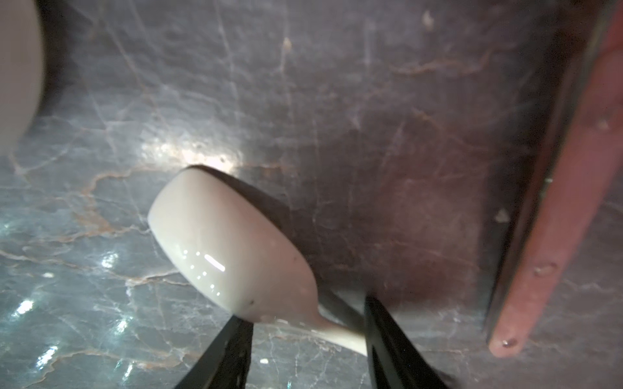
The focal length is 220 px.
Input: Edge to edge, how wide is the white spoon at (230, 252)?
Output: 0.030 meters
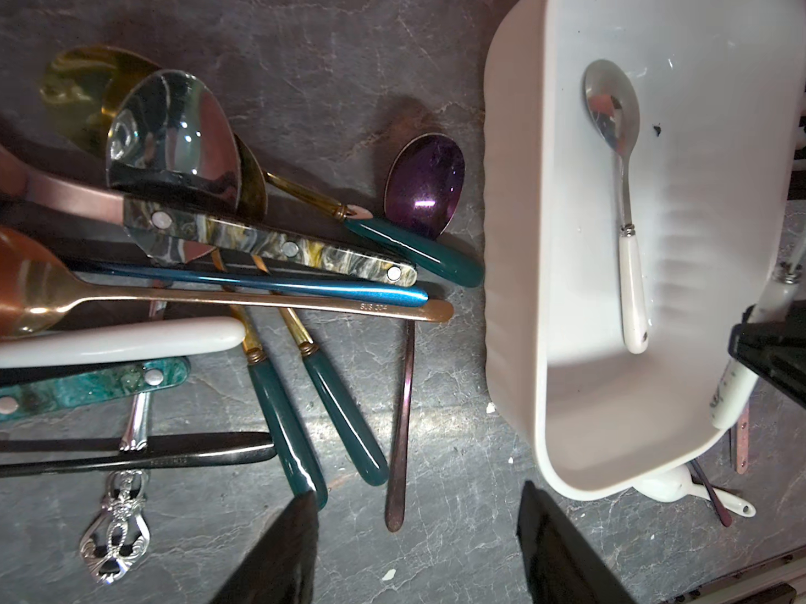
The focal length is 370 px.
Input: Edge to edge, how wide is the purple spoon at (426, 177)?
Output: 0.034 meters
